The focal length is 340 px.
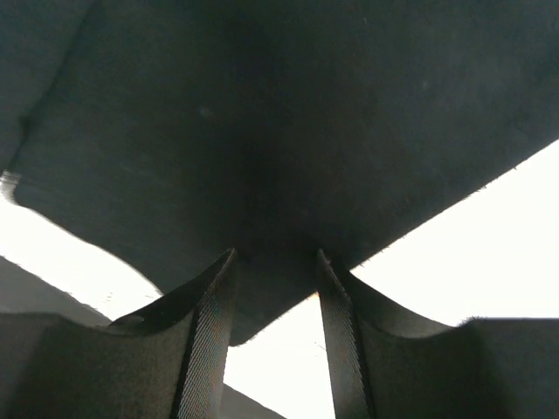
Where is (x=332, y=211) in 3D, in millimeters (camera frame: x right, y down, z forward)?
(21, -1, 138)

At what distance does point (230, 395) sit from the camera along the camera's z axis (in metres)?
0.234

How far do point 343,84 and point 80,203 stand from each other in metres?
0.125

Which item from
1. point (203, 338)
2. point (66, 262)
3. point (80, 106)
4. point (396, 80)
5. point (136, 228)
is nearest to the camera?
point (203, 338)

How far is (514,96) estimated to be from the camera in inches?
4.13

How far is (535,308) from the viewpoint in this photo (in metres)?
0.152

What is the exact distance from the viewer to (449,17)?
0.313ft

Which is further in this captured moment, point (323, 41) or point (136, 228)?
point (136, 228)

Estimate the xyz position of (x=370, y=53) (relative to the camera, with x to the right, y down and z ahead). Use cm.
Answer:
(2.8, -4.8, 10.3)

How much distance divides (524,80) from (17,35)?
166 mm

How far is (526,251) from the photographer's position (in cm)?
13.6

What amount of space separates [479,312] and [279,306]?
3.70 inches

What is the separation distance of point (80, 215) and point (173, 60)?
0.293 feet

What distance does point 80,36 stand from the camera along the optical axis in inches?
4.48

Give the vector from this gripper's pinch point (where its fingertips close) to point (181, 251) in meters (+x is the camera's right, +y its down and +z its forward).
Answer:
(-0.045, -0.001, 0.012)

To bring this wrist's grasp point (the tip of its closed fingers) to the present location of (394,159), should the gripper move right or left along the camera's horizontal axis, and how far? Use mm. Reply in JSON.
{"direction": "right", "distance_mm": 42}

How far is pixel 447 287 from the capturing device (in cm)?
15.3

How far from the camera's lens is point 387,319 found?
0.078 metres

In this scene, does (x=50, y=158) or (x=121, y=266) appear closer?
(x=50, y=158)

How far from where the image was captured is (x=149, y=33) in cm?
11.0

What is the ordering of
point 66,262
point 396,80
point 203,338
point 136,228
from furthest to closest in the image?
1. point 66,262
2. point 136,228
3. point 396,80
4. point 203,338

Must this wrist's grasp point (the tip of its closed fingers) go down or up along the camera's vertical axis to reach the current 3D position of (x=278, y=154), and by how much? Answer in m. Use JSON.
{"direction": "up", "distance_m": 0.041}

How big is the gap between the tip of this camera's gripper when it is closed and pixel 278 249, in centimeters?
0.5

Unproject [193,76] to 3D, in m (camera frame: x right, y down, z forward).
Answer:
(-0.029, -0.046, 0.115)

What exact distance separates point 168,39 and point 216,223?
0.238 feet

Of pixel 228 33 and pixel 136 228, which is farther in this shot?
pixel 136 228
